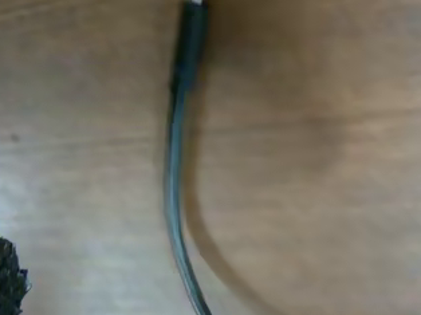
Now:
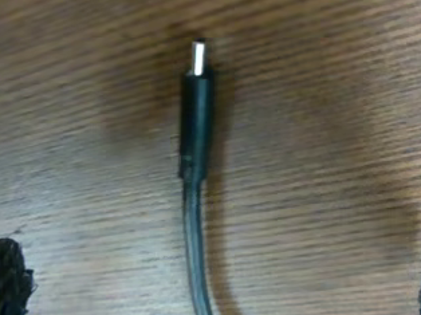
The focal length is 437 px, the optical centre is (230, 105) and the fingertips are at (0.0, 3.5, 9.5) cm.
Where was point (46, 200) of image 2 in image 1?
[46, 111]
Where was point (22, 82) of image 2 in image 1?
[39, 0]
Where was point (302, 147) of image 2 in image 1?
[275, 80]
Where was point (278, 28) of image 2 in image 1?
out of view
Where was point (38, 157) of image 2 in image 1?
[45, 70]
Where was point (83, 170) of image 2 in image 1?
[84, 85]
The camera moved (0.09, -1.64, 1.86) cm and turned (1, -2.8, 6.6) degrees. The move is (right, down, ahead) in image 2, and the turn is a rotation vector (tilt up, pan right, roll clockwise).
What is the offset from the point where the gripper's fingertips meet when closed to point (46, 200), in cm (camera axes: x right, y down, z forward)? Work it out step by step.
Match in image 1: (46, 111)
Lens distortion: small
Without the rotation = (46, 111) rotated by (-1, 2.8, -6.6) degrees = (73, 138)
Disparity in y = 138 - 200 = -62 px
Pixels from centre = 138 - 105 = 33 px
Depth = (focal length * move down - pixels from centre * move ahead) / disparity = (437 * (-1.64) - 33 * 1.86) / (-62) = (-716.68 - 61.38) / (-62) = -778.06 / (-62) = 12.5 cm
Right of the camera = (x - centre x) * depth / focal length = (46 - 230) * 12.5 / 437 = -5.3 cm
Down from the camera = (y - centre y) * depth / focal length = (200 - 105) * 12.5 / 437 = 2.7 cm
Offset = (right, down, depth) - fingertips = (-5.3, 2.7, 12.5) - (0.0, 3.5, 9.5) = (-5.3, -0.8, 3.0) cm
Would closing now pinch that exact spot? no
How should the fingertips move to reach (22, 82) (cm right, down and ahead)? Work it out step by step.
Match in image 1: (39, 0)
Lens distortion: small
Without the rotation = (39, 0) rotated by (-1, 2.8, -6.6) degrees = (54, 31)
Disparity in y = 31 - 82 = -51 px
Pixels from centre = 31 - 105 = -74 px
Depth = (focal length * move down - pixels from centre * move ahead) / disparity = (437 * (-1.64) - (-74) * 1.86) / (-51) = (-716.68 - (-137.64)) / (-51) = -579.04 / (-51) = 11.4 cm
Right of the camera = (x - centre x) * depth / focal length = (22 - 230) * 11.4 / 437 = -5.4 cm
Down from the camera = (y - centre y) * depth / focal length = (82 - 105) * 11.4 / 437 = -0.6 cm
Offset = (right, down, depth) - fingertips = (-5.4, -0.6, 11.4) - (0.0, 3.5, 9.5) = (-5.4, -4.1, 1.9) cm
Would closing now pinch that exact spot? no
